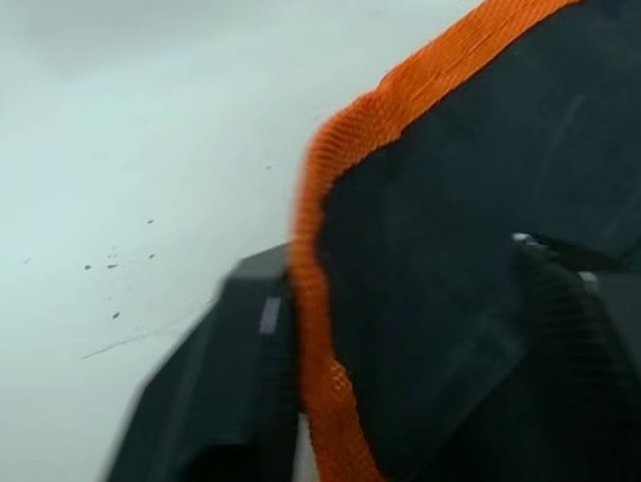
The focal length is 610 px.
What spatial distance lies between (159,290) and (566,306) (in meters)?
0.081

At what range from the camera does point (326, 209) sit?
10.0 centimetres

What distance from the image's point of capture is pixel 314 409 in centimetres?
8.1

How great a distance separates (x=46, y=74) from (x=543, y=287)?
0.134 meters

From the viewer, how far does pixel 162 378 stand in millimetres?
64

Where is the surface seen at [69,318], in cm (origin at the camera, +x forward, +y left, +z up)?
(12.2, 4.9, -1.5)

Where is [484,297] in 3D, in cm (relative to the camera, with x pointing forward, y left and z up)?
(9.7, -2.6, -0.9)

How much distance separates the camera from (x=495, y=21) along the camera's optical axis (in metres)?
0.115

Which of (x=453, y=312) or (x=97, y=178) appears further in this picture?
(x=97, y=178)

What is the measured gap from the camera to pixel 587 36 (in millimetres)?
115

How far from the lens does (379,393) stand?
0.089 metres

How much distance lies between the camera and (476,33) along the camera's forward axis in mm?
113

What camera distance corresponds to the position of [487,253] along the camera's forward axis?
9.9cm

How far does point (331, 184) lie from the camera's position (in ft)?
0.332

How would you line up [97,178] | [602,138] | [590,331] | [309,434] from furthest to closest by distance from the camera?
[97,178]
[602,138]
[309,434]
[590,331]

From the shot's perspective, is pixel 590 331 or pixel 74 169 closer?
pixel 590 331

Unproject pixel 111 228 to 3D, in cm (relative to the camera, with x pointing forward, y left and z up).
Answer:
(13.1, 4.4, 0.3)

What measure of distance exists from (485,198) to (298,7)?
0.281 ft

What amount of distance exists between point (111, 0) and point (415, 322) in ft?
0.421

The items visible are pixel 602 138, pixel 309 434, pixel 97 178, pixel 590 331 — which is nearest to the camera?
pixel 590 331
